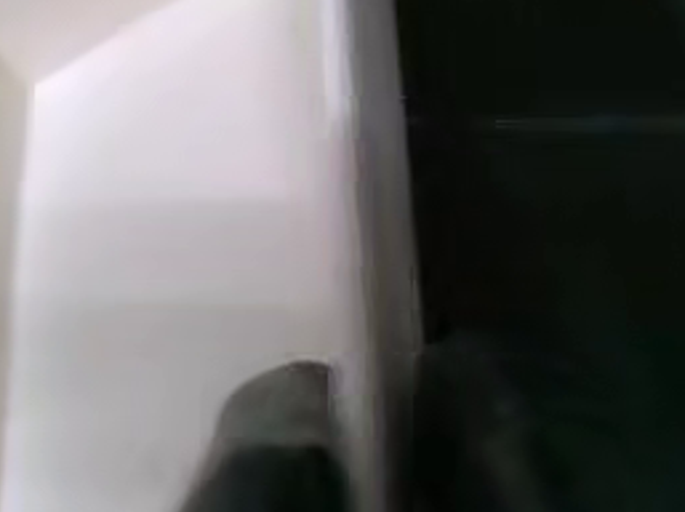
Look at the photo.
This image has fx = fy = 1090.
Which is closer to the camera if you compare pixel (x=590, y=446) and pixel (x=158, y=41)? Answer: Pixel (x=590, y=446).
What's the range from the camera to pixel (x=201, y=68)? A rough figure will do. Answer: 0.14m.
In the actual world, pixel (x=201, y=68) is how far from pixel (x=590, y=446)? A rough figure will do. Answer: 0.08m.
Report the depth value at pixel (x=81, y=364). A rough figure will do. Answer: 0.13m.
